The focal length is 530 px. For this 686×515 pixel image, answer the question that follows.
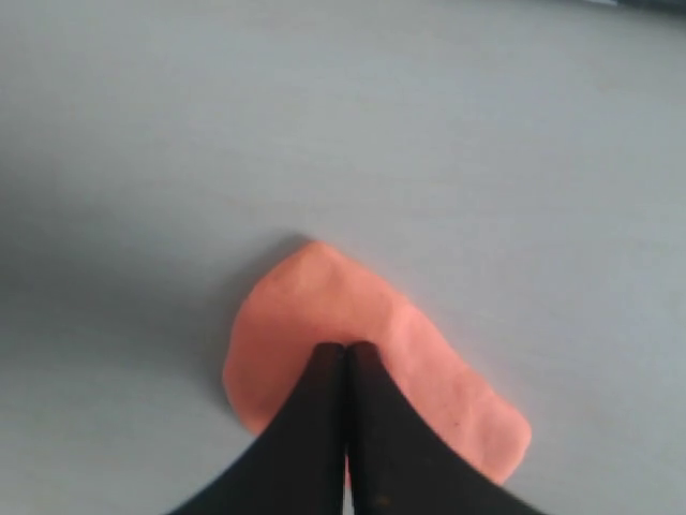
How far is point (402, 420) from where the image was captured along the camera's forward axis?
3.31 inches

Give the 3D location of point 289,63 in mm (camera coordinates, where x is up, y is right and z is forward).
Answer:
(33, -10, 101)

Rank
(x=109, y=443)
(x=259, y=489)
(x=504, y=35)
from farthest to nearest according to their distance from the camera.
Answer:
1. (x=109, y=443)
2. (x=504, y=35)
3. (x=259, y=489)

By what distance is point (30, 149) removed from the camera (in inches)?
4.30

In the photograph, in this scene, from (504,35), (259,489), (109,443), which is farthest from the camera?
(109,443)

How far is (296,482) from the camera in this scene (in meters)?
0.067

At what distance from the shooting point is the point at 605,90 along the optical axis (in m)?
0.095

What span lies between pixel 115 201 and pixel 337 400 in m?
0.060

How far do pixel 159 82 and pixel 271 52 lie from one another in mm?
23

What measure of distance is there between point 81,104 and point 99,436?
0.072m

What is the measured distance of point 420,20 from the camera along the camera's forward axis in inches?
3.81

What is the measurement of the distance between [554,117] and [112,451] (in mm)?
116

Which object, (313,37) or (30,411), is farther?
(30,411)

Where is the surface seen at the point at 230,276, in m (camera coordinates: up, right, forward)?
(-0.008, -0.023, 0.109)

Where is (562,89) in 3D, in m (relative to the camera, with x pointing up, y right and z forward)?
(0.027, 0.040, 0.096)

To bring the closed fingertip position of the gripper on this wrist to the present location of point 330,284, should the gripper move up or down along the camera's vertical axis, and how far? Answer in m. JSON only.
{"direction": "up", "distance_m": 0.024}

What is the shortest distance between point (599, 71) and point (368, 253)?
0.053 metres

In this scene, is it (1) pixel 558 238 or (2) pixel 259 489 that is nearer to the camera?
(2) pixel 259 489

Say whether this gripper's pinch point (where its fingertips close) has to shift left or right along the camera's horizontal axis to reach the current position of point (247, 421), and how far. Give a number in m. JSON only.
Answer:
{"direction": "left", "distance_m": 0.021}

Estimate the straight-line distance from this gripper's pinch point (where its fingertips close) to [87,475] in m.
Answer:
0.062

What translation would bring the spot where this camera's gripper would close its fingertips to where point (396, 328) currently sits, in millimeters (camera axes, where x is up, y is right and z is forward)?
(16, 9, -16)

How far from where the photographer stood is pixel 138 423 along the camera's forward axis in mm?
117

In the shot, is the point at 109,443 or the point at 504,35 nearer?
the point at 504,35

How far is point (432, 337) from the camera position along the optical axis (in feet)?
0.346

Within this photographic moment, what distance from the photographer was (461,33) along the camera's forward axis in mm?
96

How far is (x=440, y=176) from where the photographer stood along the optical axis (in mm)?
101

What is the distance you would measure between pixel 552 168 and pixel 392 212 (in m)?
0.030
